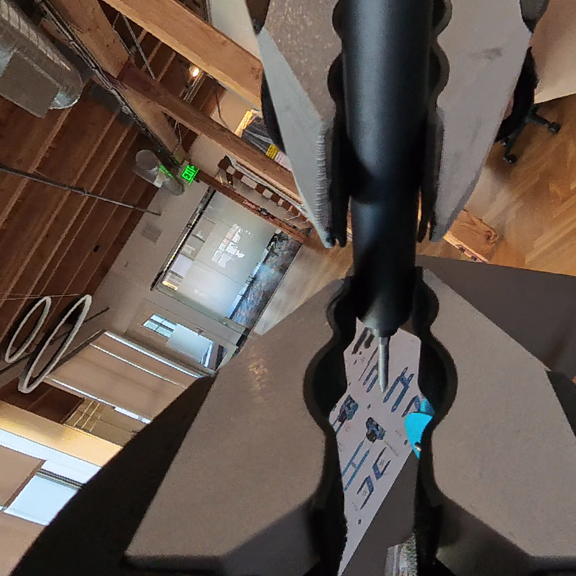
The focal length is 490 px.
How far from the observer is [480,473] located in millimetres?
68

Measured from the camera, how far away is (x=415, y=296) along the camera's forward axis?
0.395 feet

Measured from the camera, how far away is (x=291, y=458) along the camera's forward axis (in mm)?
77

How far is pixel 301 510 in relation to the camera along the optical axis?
0.069 meters

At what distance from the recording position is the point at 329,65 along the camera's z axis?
118mm

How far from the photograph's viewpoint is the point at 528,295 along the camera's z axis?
14.79 inches

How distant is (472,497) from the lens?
0.065 metres
